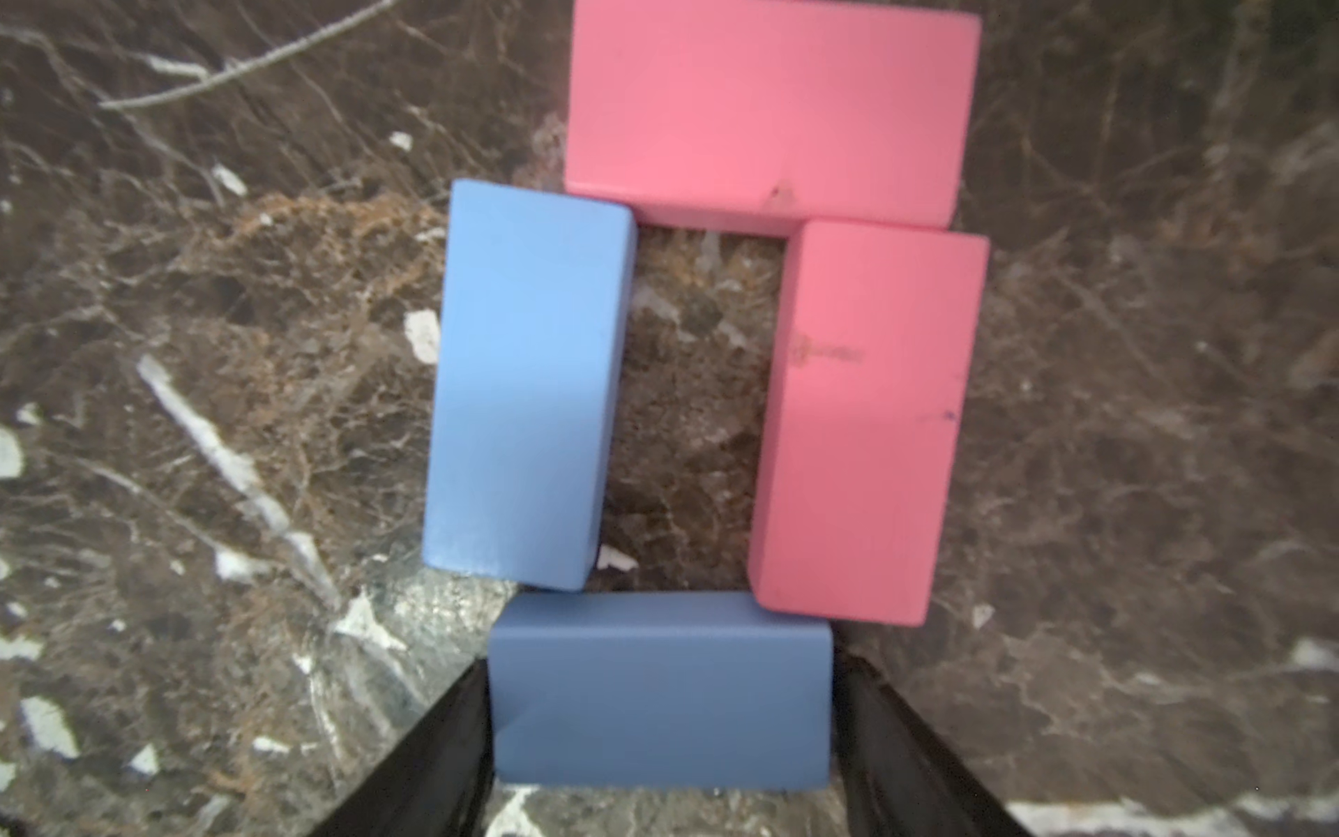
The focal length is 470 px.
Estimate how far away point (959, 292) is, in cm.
7.3
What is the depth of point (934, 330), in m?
0.074
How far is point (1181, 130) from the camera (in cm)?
8.3
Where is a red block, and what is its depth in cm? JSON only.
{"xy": [881, 289], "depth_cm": 7.4}
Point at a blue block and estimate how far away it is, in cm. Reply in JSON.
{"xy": [541, 251], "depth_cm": 7.4}
